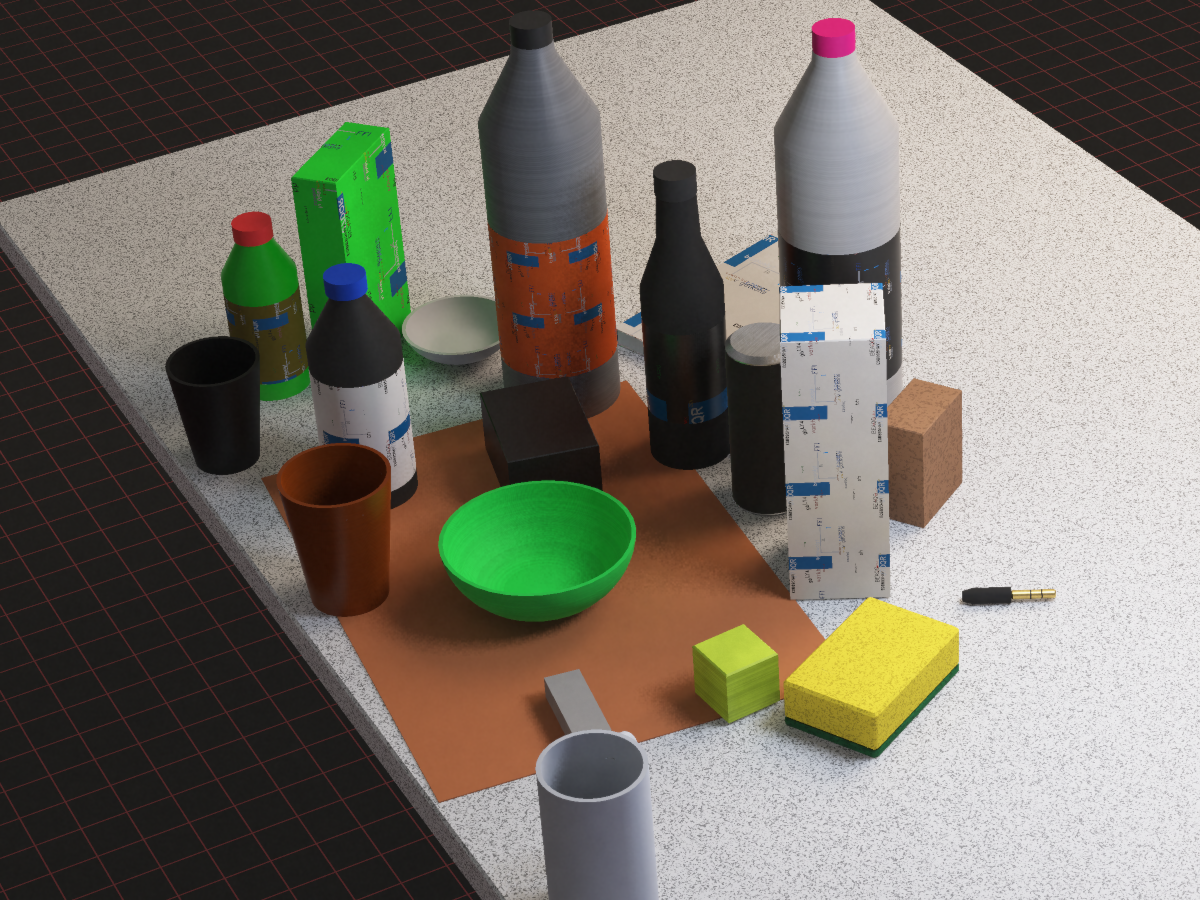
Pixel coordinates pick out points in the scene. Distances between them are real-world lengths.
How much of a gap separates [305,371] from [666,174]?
380 mm

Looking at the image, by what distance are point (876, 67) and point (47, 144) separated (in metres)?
1.746

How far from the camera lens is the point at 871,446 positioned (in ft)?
6.780

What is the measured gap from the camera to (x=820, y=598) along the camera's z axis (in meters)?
2.138

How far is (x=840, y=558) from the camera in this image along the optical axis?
211.8 cm

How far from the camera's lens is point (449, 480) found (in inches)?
90.10

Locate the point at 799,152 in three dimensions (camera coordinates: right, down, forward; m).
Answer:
(0.139, -0.207, 2.182)

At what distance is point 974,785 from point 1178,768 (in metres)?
0.128

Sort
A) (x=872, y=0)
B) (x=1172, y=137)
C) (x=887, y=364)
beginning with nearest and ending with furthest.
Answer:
(x=887, y=364) → (x=1172, y=137) → (x=872, y=0)

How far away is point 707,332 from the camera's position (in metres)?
2.220

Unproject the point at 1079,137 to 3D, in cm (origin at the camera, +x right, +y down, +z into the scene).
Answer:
(61.9, -40.3, 405.0)

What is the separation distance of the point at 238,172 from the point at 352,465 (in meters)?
0.614

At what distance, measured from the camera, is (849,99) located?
2170 millimetres

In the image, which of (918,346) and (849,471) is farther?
(918,346)

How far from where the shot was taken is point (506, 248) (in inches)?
89.41

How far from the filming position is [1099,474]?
224.1 centimetres

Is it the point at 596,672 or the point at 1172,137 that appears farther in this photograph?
the point at 1172,137
